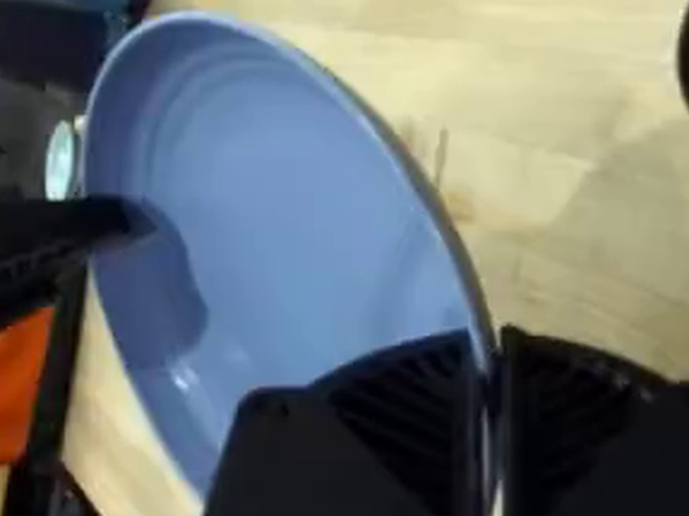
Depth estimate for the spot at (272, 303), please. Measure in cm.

25.1 cm

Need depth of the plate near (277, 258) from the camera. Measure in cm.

24.4 cm

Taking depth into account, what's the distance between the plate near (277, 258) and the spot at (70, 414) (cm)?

73.4 cm

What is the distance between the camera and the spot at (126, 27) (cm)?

86.3 cm

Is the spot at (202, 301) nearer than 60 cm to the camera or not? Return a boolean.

True

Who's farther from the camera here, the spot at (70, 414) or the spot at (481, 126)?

The spot at (70, 414)

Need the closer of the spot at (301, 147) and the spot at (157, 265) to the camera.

The spot at (301, 147)

